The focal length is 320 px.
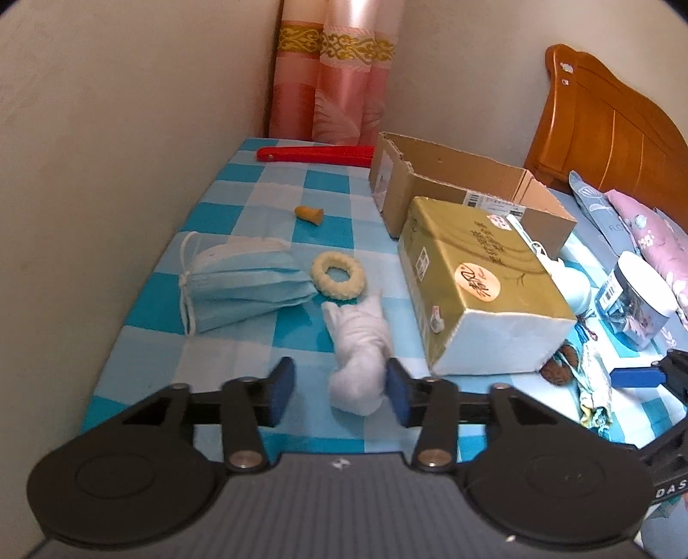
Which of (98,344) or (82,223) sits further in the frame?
(98,344)

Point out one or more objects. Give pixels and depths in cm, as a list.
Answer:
- crumpled white cloth (359, 366): 13.1 cm
- gold tissue pack (477, 275): 17.4 cm

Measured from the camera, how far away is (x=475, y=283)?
0.555ft

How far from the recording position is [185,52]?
18.4cm

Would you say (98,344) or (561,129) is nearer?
(98,344)

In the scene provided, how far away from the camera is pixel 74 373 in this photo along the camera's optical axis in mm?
125

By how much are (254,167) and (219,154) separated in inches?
1.96

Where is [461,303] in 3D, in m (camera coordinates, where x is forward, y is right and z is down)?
(0.159, 0.063, 0.008)

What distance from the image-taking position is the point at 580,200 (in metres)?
0.89

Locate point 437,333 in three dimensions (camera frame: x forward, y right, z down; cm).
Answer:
(18.3, 5.7, 2.8)

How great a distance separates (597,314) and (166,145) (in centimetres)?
45.1

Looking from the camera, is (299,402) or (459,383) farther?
(459,383)

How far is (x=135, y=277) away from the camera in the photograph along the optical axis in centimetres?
19.6

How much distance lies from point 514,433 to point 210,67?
0.35 meters

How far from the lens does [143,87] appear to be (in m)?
0.15

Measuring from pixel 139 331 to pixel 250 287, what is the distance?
8.2 centimetres

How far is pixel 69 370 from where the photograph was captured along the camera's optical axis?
0.12 m

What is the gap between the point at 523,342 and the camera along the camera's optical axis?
0.17 m
